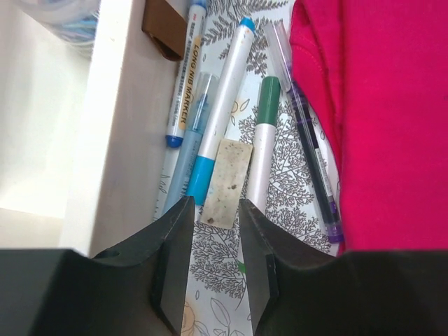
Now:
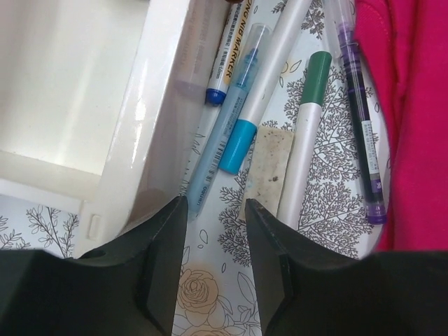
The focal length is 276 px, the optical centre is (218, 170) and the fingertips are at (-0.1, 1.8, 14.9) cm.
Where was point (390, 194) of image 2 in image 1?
[340, 214]
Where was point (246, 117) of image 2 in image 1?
[202, 152]
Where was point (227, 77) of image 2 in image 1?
[182, 123]
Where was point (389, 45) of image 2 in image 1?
[324, 80]
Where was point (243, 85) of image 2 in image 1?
[197, 128]
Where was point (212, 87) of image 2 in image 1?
[170, 133]
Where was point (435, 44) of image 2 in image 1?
[360, 78]
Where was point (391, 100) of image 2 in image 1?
[332, 129]
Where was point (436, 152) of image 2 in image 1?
[374, 175]
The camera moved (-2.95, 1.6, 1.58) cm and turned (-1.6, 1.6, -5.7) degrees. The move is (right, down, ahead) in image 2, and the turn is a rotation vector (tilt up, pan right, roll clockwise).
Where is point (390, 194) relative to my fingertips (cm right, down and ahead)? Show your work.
Same point in image 1: (340, 214)
Lens distortion: small
Corrected for the turn = (340, 214) rotated by (1.6, -1.6, 5.7) degrees = (326, 217)
Shift in x = 326 - 390 = -64 px
Pixels from centre = 326 - 218 = 108 px
Depth = (focal length * move right - pixels from centre * move ahead) / shift = (276 * (-2.95) - 108 * 1.58) / (-64) = (-814.2 - 170.64) / (-64) = -984.84 / (-64) = 15.4 cm
Right of the camera = (x - centre x) * depth / focal length = (390 - 218) * 15.4 / 276 = 9.6 cm
Down from the camera = (y - centre y) * depth / focal length = (194 - 170) * 15.4 / 276 = 1.3 cm
Offset = (right, down, depth) - fingertips = (9.6, 1.3, 15.4) - (-0.1, 1.8, 14.9) = (9.7, -0.5, 0.5) cm
Would the fingertips close on that exact spot? no
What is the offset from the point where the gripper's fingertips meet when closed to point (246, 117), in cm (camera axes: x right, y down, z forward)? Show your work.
Same point in image 1: (202, 152)
Lens distortion: small
Corrected for the turn = (202, 152) rotated by (1.6, -1.6, 5.7) degrees = (196, 142)
Shift in x = 196 - 246 = -50 px
Pixels from centre = 196 - 218 = -22 px
Depth = (focal length * move right - pixels from centre * move ahead) / shift = (276 * (-2.95) - (-22) * 1.58) / (-50) = (-814.2 - (-34.76)) / (-50) = -779.44 / (-50) = 15.6 cm
Right of the camera = (x - centre x) * depth / focal length = (246 - 218) * 15.6 / 276 = 1.6 cm
Down from the camera = (y - centre y) * depth / focal length = (117 - 170) * 15.6 / 276 = -3.0 cm
Offset = (right, down, depth) - fingertips = (1.6, -3.0, 15.6) - (-0.1, 1.8, 14.9) = (1.7, -4.8, 0.7) cm
Would the fingertips close on that exact spot? no
